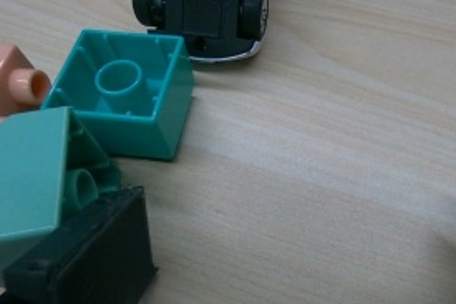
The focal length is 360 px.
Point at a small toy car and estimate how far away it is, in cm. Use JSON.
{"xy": [211, 10], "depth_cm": 11.6}
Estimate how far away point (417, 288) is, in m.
0.096
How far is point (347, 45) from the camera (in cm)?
13.8
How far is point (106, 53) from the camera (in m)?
0.112
